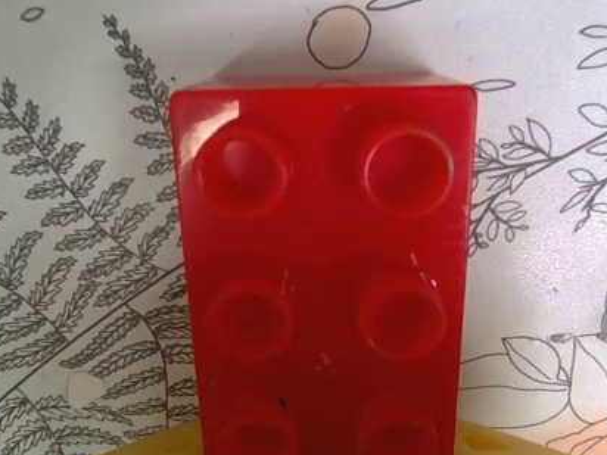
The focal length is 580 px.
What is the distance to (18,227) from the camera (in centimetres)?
8.6

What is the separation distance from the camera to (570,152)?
0.078m

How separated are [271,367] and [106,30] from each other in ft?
0.162

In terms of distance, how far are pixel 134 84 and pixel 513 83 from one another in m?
0.051

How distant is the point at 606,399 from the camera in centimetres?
8.9

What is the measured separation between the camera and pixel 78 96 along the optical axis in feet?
0.262

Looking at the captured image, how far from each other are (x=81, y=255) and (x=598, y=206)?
0.076 meters

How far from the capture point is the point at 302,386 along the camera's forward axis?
0.066 metres

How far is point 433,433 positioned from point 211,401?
0.026 meters

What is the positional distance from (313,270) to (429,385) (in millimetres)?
20

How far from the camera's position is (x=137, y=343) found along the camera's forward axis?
91 millimetres

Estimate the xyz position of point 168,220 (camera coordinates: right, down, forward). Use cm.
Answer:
(-2.0, -0.1, 8.4)

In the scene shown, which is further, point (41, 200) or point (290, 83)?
point (41, 200)

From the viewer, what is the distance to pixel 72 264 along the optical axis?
0.286 ft

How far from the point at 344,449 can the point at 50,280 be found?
51 mm

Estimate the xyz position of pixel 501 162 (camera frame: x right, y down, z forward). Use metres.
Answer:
(0.028, -0.009, 0.079)

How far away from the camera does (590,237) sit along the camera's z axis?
81 millimetres

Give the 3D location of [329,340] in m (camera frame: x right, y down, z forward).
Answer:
(0.003, 0.013, 0.064)

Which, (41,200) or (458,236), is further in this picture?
(41,200)

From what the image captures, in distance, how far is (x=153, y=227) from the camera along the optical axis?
0.085 meters
